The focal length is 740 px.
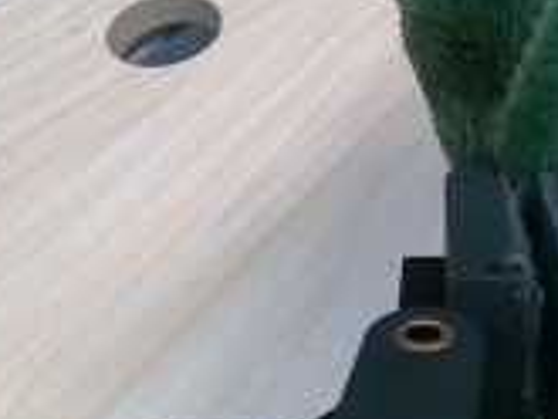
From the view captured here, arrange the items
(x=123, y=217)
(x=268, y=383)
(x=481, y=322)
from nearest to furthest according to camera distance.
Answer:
(x=481, y=322) < (x=268, y=383) < (x=123, y=217)

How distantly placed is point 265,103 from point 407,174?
0.228ft

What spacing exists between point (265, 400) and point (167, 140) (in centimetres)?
11.7

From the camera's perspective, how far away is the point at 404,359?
0.216 feet

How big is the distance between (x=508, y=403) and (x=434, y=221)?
0.19 metres

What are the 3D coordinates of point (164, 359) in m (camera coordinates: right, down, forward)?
(-0.034, 0.047, 0.250)

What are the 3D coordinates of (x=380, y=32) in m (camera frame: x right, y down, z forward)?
(0.045, -0.079, 0.325)

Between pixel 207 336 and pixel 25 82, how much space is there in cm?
15.0

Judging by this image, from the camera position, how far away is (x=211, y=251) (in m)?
0.27

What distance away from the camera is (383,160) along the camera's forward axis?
282 millimetres

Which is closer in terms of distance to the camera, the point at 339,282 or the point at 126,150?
the point at 339,282

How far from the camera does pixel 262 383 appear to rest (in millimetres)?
239

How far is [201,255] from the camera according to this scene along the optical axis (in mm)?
270

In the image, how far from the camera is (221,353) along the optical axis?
24.7 cm

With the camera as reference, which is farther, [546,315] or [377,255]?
[377,255]

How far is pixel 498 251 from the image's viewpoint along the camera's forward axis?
0.08 m

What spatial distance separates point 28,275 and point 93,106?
7.9 centimetres

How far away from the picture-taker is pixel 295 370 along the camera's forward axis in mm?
239

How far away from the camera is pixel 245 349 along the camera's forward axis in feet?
0.81

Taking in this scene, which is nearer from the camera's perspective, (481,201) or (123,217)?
(481,201)

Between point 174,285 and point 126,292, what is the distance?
1.5 centimetres

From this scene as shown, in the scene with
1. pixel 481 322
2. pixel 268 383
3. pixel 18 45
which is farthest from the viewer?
pixel 18 45

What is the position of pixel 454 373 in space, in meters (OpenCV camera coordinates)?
(0.015, 0.014, 0.063)
